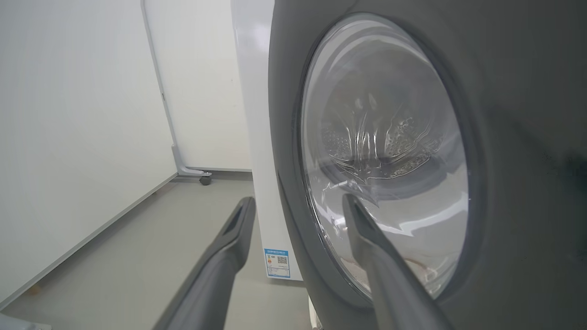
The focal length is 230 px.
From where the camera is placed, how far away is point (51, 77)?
0.61 meters

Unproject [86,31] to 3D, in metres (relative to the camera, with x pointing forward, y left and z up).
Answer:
(0.707, 0.673, 0.416)

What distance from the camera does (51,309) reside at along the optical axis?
22.49 inches

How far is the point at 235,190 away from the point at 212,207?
0.17 meters

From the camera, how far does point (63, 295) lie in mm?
613

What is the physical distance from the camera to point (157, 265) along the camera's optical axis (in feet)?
2.35

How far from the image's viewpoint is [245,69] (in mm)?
425

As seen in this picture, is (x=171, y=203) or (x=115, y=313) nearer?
(x=115, y=313)

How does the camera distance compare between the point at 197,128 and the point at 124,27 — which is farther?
the point at 197,128

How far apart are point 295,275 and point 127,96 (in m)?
0.90

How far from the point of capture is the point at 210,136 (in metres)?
1.17

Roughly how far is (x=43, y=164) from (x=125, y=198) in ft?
1.05

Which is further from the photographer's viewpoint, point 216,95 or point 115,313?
point 216,95

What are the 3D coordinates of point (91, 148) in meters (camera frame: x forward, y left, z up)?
(0.739, 0.673, 0.035)

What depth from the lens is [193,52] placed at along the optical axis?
100.3 centimetres

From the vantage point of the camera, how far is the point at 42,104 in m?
0.59

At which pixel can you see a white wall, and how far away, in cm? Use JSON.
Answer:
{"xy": [69, 137], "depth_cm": 66.7}

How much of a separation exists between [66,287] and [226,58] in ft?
3.21
